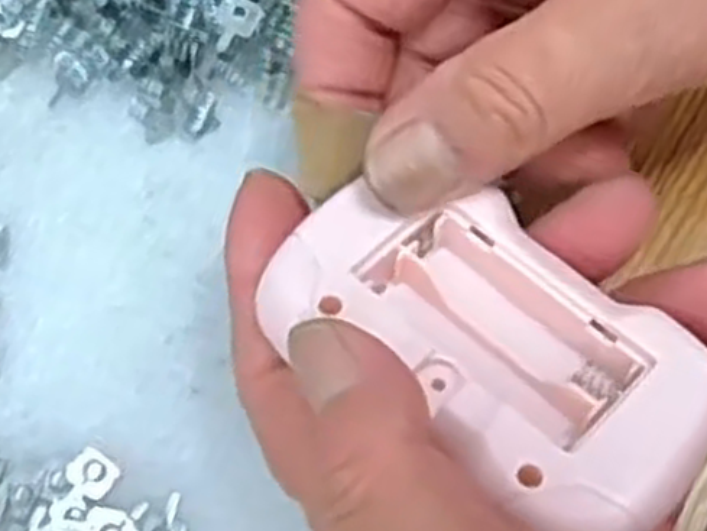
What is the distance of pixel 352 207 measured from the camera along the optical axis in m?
0.217

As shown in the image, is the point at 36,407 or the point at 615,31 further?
the point at 36,407

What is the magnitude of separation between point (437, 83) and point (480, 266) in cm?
4.0

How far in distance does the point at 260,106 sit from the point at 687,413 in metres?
0.139

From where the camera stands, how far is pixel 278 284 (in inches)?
8.30

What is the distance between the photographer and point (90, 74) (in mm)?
292

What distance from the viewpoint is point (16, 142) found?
29.5 cm

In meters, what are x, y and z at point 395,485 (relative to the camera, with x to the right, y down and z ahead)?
(0.007, 0.035, 0.177)

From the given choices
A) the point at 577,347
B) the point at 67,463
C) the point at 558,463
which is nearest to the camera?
the point at 558,463

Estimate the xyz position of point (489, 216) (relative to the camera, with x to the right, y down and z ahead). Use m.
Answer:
(0.026, -0.010, 0.218)

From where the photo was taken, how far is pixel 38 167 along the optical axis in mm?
292

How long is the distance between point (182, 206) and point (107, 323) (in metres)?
0.035

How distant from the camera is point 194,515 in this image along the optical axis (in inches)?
10.20

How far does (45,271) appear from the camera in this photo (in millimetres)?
282

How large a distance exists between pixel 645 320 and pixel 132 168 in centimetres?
14.3

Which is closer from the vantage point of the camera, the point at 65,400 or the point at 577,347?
the point at 577,347

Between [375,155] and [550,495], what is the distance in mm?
70

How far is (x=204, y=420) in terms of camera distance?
0.875 feet

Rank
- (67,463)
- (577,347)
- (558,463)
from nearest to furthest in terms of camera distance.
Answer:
1. (558,463)
2. (577,347)
3. (67,463)

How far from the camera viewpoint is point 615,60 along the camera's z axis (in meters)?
0.194

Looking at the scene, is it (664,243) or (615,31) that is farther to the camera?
(664,243)

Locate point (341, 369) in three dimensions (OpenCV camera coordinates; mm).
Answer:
(-2, 18, 190)

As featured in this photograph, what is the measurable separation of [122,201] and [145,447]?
63 millimetres
